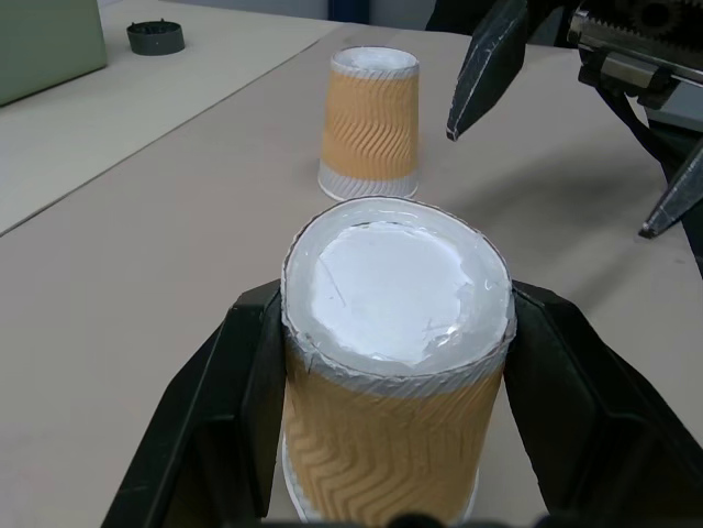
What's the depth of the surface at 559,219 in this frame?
27.8 centimeters
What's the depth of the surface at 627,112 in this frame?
22.2 centimeters
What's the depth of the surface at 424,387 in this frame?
7.4 centimeters
